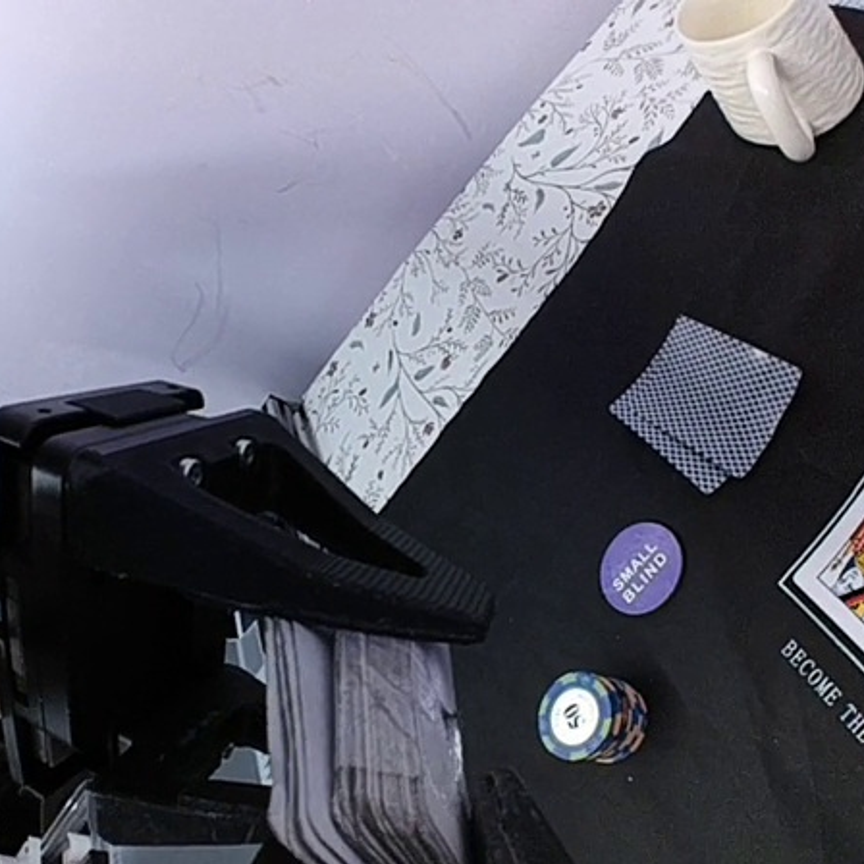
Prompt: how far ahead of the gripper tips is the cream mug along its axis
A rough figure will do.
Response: 27 cm.

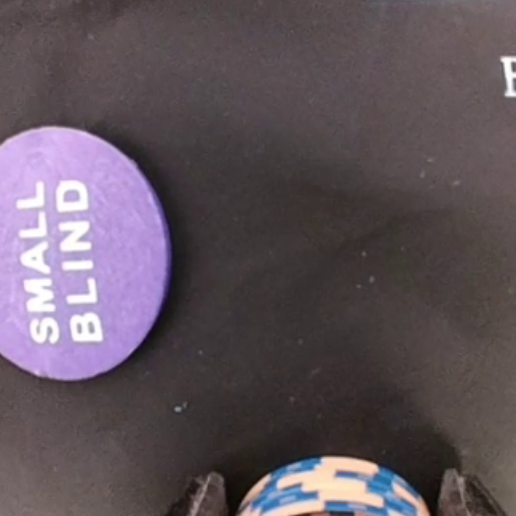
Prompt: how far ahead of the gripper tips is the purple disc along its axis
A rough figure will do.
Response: 2 cm.

